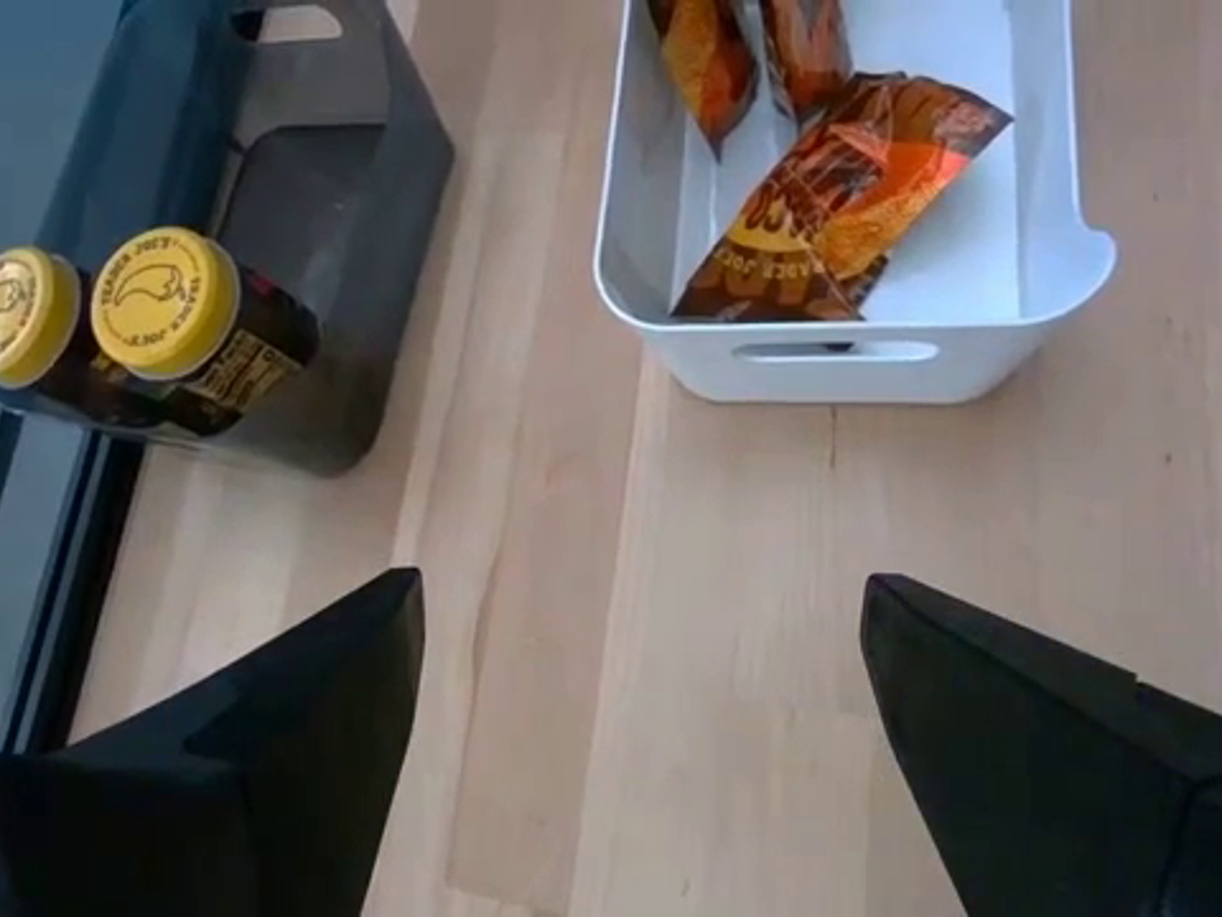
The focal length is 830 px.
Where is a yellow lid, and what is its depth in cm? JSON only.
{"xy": [166, 284], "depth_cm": 26.3}
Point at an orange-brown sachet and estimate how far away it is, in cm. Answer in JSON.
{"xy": [810, 62], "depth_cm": 29.3}
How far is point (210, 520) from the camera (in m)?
0.374
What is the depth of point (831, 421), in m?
0.297
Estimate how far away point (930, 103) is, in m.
0.279
